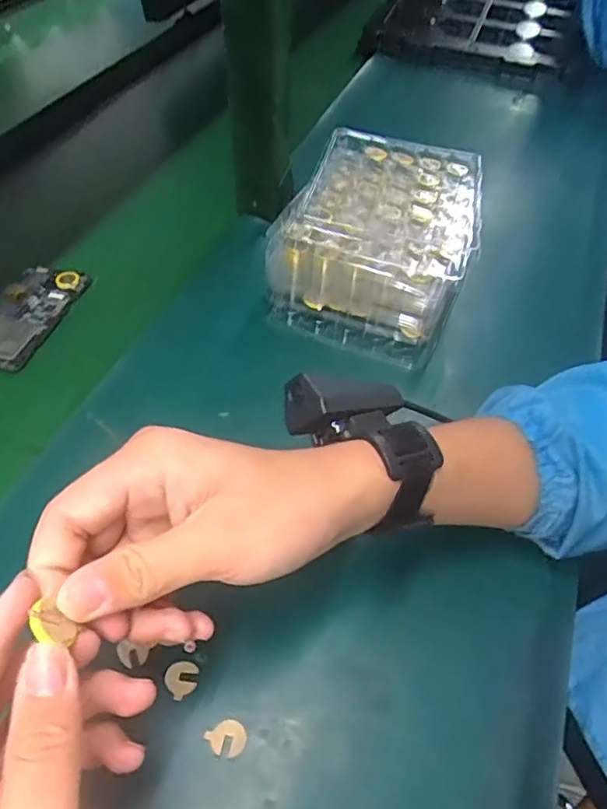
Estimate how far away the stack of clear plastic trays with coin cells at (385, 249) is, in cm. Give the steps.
Edge pixels: (407, 141), (339, 346)
Real size ≈ 19.3 cm
Size in the image = √((407 − 339)² + (346 − 141)²) = 216 px
Focal length ≈ 590 px
Depth = focal length × real size ÷ size in the image = 590 × 19.3 ÷ 216 = 52.7 cm
